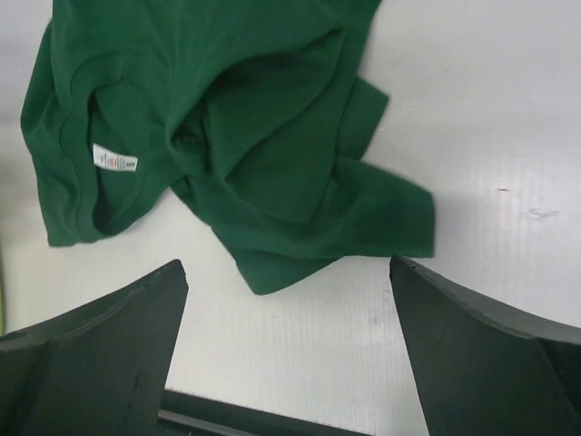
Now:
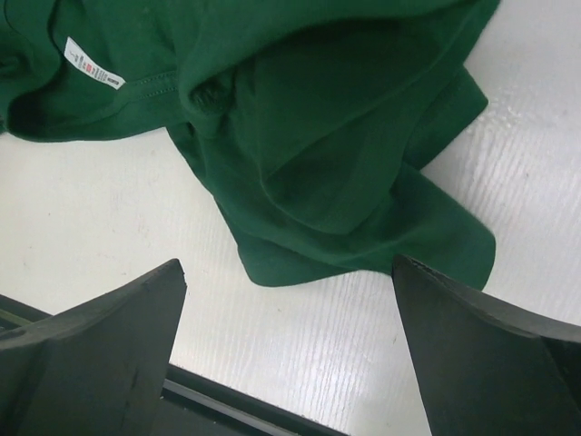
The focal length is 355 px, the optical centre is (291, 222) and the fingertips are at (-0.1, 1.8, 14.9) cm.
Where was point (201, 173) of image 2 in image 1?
[198, 211]
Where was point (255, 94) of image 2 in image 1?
[211, 127]
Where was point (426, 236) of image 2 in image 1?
[372, 207]
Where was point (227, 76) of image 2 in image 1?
[196, 125]
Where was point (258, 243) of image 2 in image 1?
[250, 255]
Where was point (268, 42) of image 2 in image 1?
[204, 86]
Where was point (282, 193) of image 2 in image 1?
[243, 190]
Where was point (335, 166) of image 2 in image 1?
[281, 166]
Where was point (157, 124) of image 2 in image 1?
[165, 185]
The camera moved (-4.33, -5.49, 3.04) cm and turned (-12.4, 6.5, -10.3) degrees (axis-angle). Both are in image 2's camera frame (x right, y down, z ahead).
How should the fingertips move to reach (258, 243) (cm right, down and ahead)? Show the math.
Same point in image 1: (250, 255)
Lens distortion: small
With the camera's turn undone = (250, 255) rotated by (12.4, -6.5, 10.3) degrees = (210, 166)
Shift in y = 166 − 243 = -77 px
Pixels from centre = 166 − 222 = -56 px
Depth = (focal length × move down − pixels from centre × move ahead) ÷ shift = (355 × (-5.49) − (-56) × 3.04) ÷ (-77) = (-1948.95 − (-170.24)) ÷ (-77) = -1778.71 ÷ (-77) = 23.1 cm
Right of the camera = (x − centre x) × depth ÷ focal length = (258 − 291) × 23.1 ÷ 355 = -2.1 cm
Down from the camera = (y − centre y) × depth ÷ focal length = (243 − 222) × 23.1 ÷ 355 = 1.4 cm
Offset = (right, down, depth) − fingertips = (-2.1, 1.4, 23.1) − (-0.1, 1.8, 14.9) = (-2.0, -0.4, 8.2) cm
Between the fingers? no
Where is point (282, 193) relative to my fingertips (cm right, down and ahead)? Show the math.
Same point in image 1: (243, 190)
Lens distortion: small
With the camera's turn undone = (243, 190) rotated by (12.4, -6.5, 10.3) degrees = (212, 96)
Shift in y = 96 − 193 = -97 px
Pixels from centre = 96 − 222 = -126 px
Depth = (focal length × move down − pixels from centre × move ahead) ÷ shift = (355 × (-5.49) − (-126) × 3.04) ÷ (-97) = (-1948.95 − (-383.04)) ÷ (-97) = -1565.91 ÷ (-97) = 16.1 cm
Right of the camera = (x − centre x) × depth ÷ focal length = (282 − 291) × 16.1 ÷ 355 = -0.4 cm
Down from the camera = (y − centre y) × depth ÷ focal length = (193 − 222) × 16.1 ÷ 355 = -1.3 cm
Offset = (right, down, depth) − fingertips = (-0.4, -1.3, 16.1) − (-0.1, 1.8, 14.9) = (-0.3, -3.1, 1.2) cm
Between the fingers? no
